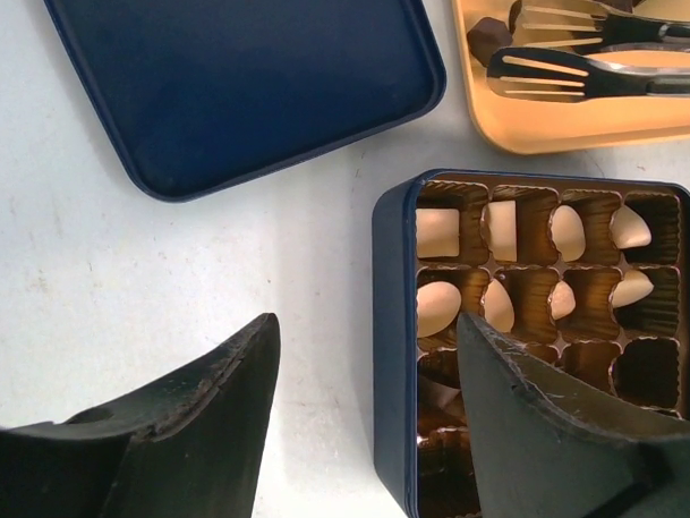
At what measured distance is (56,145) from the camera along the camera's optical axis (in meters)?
0.249

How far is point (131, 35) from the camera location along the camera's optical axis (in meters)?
0.257

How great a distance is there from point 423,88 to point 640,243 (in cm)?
16.6

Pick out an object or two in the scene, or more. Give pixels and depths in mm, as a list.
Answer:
- dark blue box (393,366): 253 mm

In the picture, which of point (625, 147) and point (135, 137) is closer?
point (135, 137)

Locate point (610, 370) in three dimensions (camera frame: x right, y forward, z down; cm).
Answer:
(15.7, 27.7, 6.6)

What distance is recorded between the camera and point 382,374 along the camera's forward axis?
26.9cm

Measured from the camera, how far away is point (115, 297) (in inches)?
10.02

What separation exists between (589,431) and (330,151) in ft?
0.763

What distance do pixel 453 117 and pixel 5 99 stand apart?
238mm

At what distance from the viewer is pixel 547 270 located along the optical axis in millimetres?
267

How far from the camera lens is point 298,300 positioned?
0.906 ft

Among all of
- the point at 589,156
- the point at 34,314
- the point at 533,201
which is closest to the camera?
the point at 34,314

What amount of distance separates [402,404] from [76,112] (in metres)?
0.219

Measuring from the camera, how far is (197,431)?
3.19 inches

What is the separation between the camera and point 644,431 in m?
0.058

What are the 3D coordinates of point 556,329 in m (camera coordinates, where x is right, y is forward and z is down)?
(0.119, 0.264, 0.039)

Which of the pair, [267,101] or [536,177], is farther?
[267,101]
